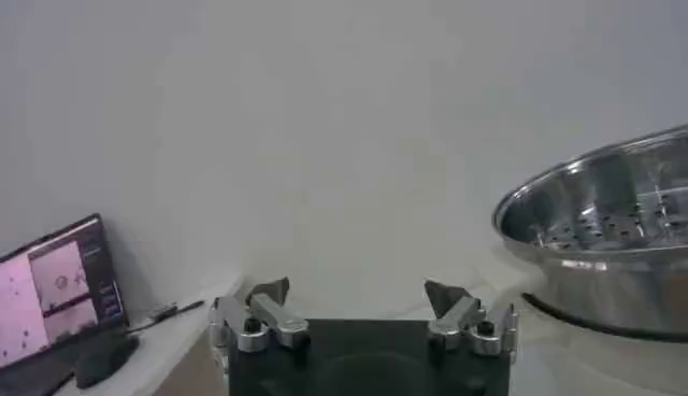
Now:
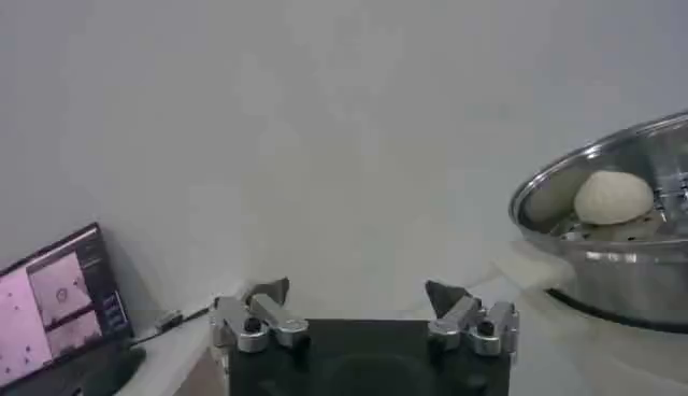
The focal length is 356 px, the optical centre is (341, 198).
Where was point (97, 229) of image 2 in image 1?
[98, 220]
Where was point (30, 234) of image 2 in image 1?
[33, 221]
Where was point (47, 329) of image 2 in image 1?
[45, 315]
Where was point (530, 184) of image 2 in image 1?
[515, 194]
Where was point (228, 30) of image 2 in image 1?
[234, 32]
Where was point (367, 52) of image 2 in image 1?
[367, 59]
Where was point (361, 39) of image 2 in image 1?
[363, 47]
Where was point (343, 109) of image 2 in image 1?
[342, 113]
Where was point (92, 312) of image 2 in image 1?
[90, 300]
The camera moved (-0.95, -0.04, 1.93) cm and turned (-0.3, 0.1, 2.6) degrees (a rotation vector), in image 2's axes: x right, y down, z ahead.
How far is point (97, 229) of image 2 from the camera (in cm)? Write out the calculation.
Same point in image 1: (98, 220)
Lens distortion: small
Without the rotation = (98, 220) rotated by (0.3, -0.1, -2.6) degrees = (98, 229)
Parallax in x = 98 − 97 = 1 px, too small to triangulate
Depth ≈ 75.9 cm
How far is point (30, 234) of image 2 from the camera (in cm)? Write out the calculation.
Same point in image 1: (33, 221)
Lens distortion: small
Without the rotation = (33, 221) rotated by (0.3, -0.1, -2.6) degrees = (33, 233)
Parallax in x = 33 − 30 = 3 px, too small to triangulate
Depth ≈ 80.3 cm
